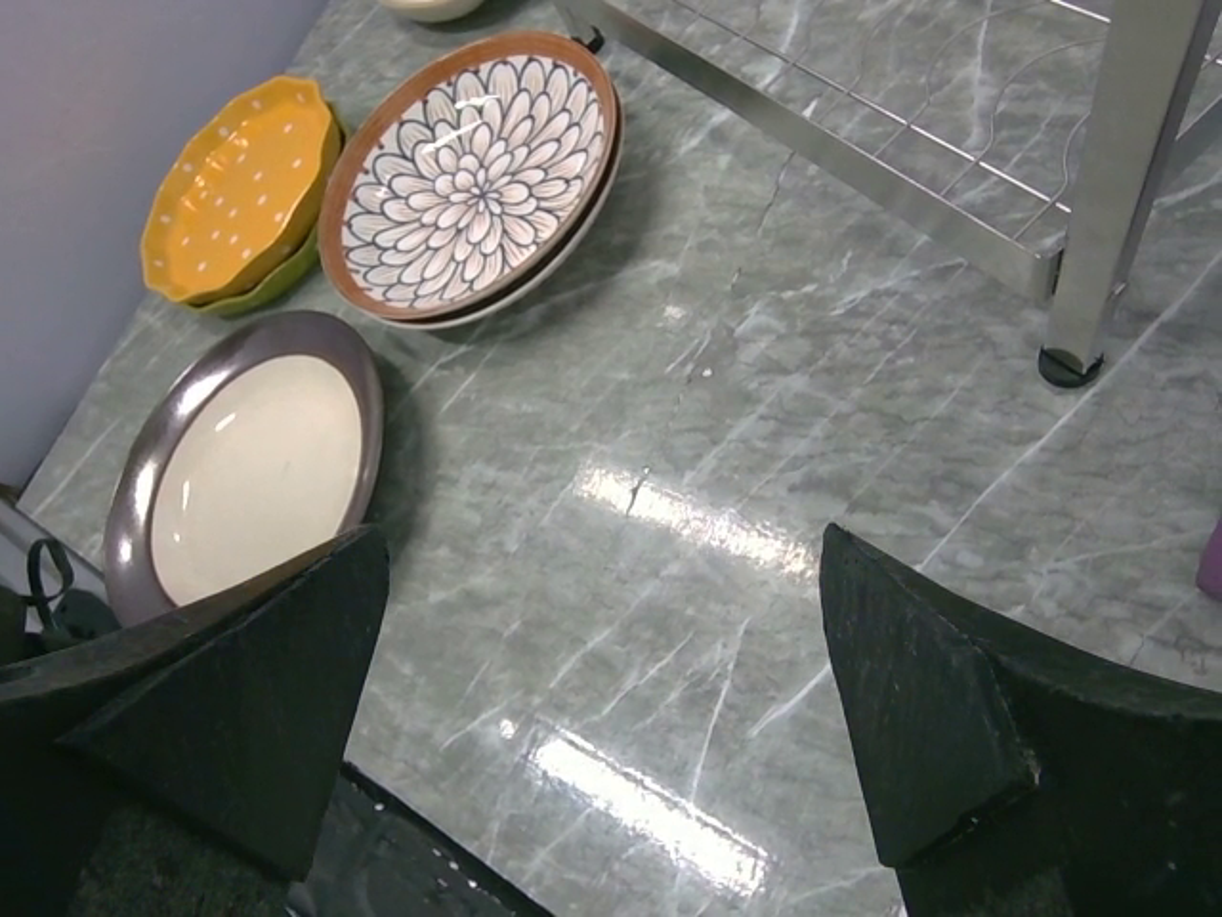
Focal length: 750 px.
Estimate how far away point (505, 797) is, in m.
0.345
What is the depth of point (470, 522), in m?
0.408
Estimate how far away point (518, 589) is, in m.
0.381
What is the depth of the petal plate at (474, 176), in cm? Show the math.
True size ≈ 20.2 cm
Opposite edges: (333, 280), (611, 85)
Size in the image = √((611 - 333)² + (280 - 85)²) = 340 px
Depth = focal length · true size / size in the image = 750 · 20.2 / 340 = 44.6 cm
